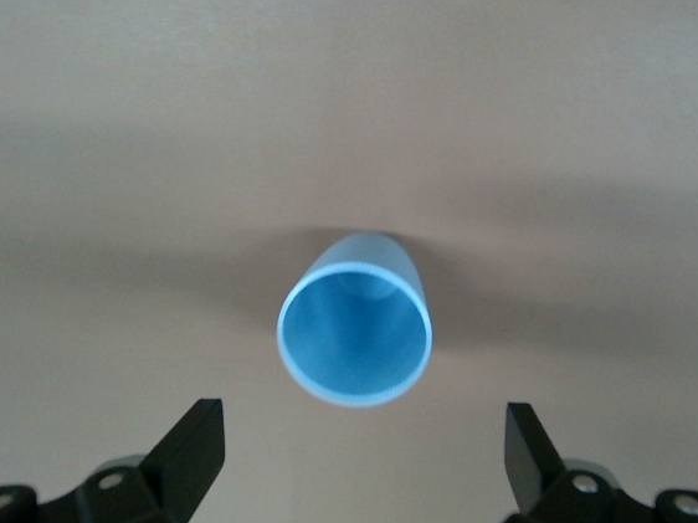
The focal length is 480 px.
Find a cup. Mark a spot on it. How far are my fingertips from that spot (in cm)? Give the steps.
Where the fingertips would meet: pixel (368, 412), depth ≈ 16.4 cm
Cup: pixel (376, 350), depth ≈ 29.6 cm
Ahead = object depth − fingertip depth = 29.6 − 16.4 = 13.2 cm
Right of the fingertips ≈ -0.4 cm
Down from the fingertips ≈ 1.0 cm
Straight-line distance = √(ahead² + right² + down²) = √(13.2² + (-0.4)² + 1.0²) = 13.2 cm
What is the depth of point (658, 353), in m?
0.350
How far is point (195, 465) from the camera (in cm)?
12.9
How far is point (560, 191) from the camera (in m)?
0.318
